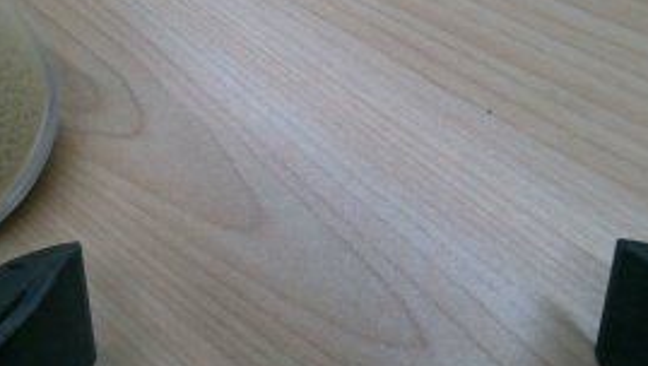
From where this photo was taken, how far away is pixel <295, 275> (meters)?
About 0.110 meters from the camera.
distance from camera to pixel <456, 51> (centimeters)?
Approximately 14.7 centimeters.
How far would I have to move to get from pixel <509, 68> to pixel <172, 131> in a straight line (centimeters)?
They're about 9.0 centimeters apart.
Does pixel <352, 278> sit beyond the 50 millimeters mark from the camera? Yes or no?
Yes
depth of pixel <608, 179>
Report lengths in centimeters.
Depth: 12.8 centimeters.
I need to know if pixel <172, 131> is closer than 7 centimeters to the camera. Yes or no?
No
